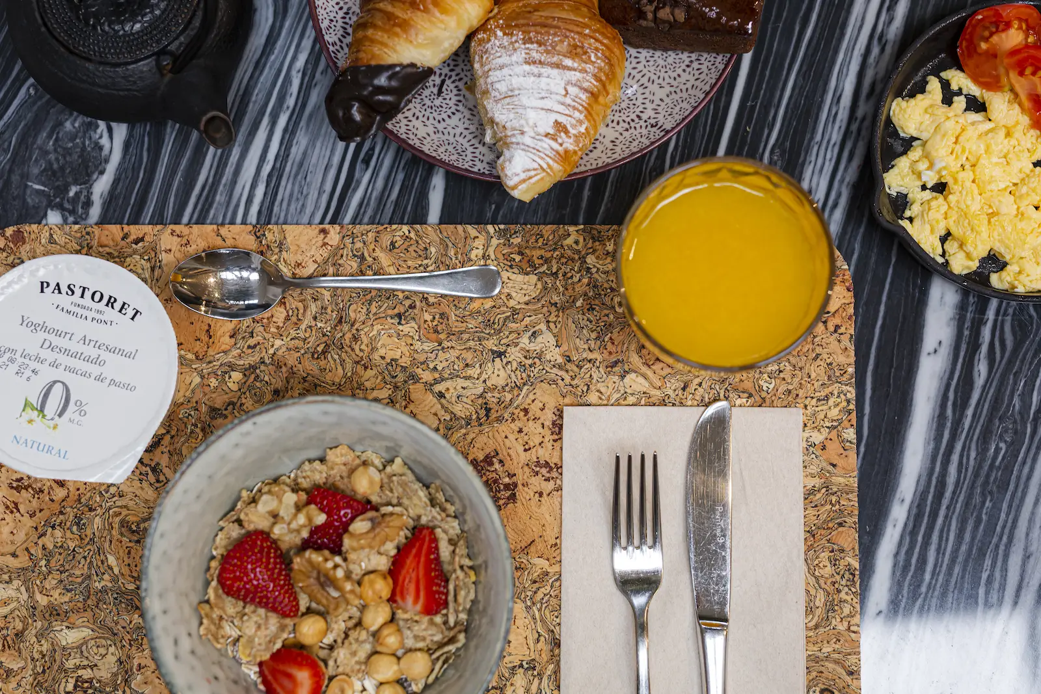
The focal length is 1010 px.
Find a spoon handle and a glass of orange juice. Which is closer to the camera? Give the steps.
Spoon handle: pixel (419, 282), depth ≈ 43.1 cm
Glass of orange juice: pixel (723, 265), depth ≈ 38.7 cm
Depths: 38.7 < 43.1
Closer: glass of orange juice
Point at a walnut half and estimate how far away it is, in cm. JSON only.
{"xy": [325, 579], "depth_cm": 40.1}
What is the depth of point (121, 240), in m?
0.44
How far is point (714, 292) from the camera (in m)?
0.39
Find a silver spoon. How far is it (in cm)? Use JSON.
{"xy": [267, 283], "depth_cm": 43.2}
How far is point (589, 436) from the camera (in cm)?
43.1
